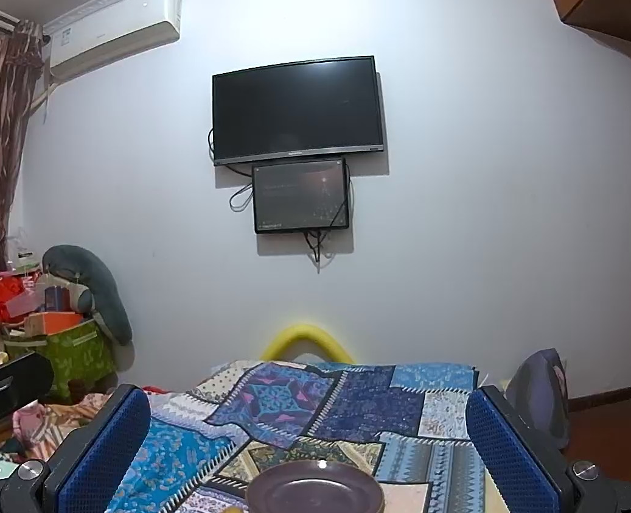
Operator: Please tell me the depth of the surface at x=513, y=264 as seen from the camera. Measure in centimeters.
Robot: 150 cm
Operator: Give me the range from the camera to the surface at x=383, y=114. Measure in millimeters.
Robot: 1530 mm
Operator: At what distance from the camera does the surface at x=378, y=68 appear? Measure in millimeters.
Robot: 1521 mm
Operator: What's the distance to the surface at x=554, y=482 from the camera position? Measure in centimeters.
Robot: 6 cm
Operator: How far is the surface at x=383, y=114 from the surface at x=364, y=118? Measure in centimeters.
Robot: 11 cm
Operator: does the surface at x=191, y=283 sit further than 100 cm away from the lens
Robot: yes
